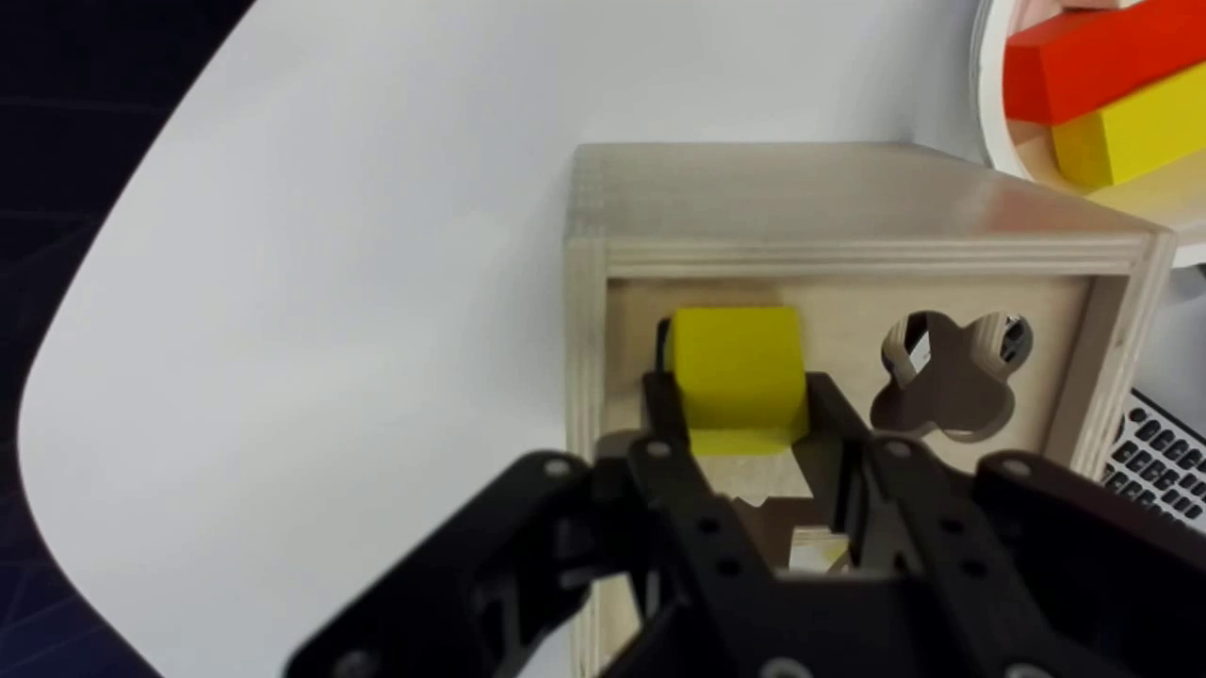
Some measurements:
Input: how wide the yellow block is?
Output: 3.0 centimetres
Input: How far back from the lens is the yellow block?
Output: 16.0 centimetres
